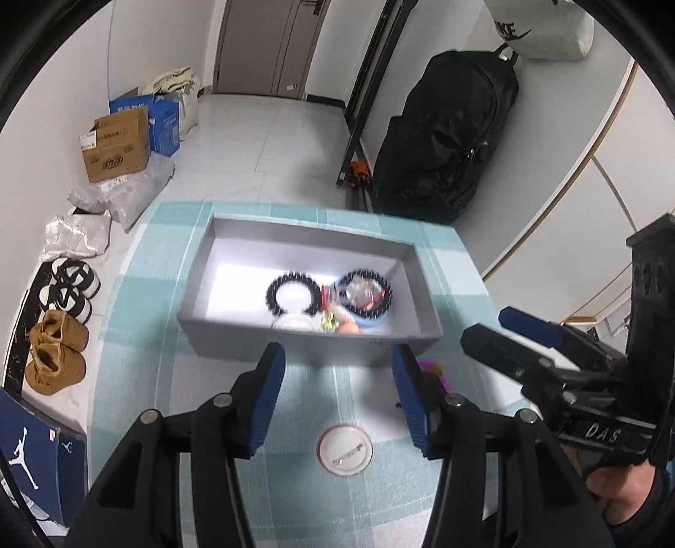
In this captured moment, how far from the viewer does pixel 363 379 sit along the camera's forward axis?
207 millimetres

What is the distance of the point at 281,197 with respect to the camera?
3.222ft

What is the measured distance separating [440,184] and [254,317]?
0.429 meters

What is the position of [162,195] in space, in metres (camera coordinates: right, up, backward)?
(-0.702, 0.367, -0.823)

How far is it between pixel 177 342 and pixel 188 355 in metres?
0.015

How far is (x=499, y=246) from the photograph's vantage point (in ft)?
1.404

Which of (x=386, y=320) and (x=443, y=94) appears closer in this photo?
(x=386, y=320)

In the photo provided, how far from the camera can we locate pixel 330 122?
5.465ft

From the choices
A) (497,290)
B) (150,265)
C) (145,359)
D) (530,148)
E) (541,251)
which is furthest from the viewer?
(497,290)

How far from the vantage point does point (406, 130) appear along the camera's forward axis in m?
0.471

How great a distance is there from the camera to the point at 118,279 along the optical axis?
7.37 inches

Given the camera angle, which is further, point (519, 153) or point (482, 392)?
point (519, 153)

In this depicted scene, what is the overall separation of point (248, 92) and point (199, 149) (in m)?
1.242

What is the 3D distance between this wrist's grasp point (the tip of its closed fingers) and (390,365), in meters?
0.101

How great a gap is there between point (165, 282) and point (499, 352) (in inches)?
10.27

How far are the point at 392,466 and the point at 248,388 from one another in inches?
6.03

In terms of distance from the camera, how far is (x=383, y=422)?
187 millimetres

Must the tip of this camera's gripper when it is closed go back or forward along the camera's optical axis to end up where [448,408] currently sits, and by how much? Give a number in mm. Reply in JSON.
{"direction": "back", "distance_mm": 60}

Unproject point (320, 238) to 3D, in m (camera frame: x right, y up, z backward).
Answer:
(-0.014, 0.042, -0.220)

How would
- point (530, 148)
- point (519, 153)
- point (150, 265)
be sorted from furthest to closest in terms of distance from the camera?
point (519, 153), point (530, 148), point (150, 265)

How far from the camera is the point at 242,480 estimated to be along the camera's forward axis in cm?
13.4

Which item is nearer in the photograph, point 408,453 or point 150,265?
point 408,453

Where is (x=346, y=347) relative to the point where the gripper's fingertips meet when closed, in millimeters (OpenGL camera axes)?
(7, -6, -42)

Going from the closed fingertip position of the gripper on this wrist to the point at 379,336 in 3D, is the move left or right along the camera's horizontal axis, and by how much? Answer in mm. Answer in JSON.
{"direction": "right", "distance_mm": 27}

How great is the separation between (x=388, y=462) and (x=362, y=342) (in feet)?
0.341

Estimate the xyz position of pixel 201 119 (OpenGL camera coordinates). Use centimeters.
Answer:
(-90.5, 111.8, -129.2)

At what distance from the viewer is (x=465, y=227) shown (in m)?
0.527
